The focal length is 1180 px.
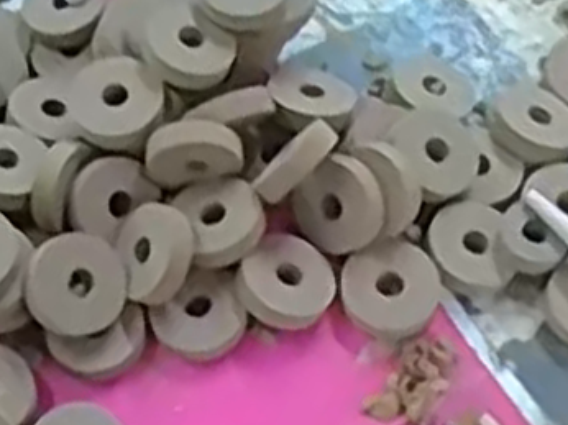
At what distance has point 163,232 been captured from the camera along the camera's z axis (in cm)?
41.5

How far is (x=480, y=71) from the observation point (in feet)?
1.609

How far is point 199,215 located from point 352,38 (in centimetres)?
11.8

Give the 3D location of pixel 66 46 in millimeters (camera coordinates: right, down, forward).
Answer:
(-88, -67, 472)

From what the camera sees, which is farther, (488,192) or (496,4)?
(496,4)

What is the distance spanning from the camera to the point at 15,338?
0.424 m

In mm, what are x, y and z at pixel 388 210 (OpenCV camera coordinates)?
(37, -1, 426)

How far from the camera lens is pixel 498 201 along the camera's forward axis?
44.7 cm

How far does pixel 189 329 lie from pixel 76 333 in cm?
4.0

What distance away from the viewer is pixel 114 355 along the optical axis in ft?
1.351

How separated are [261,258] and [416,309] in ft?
0.189

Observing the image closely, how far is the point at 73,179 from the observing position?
1.390ft

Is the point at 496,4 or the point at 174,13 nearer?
the point at 174,13

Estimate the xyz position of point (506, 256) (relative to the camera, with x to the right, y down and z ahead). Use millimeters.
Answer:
(80, 16, 436)

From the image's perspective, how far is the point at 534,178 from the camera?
1.490ft

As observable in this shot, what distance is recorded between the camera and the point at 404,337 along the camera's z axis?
424 mm

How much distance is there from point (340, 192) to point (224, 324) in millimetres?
63

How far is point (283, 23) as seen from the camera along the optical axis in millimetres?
452

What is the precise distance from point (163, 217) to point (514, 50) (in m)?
0.174

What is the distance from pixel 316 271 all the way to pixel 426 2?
0.486 feet
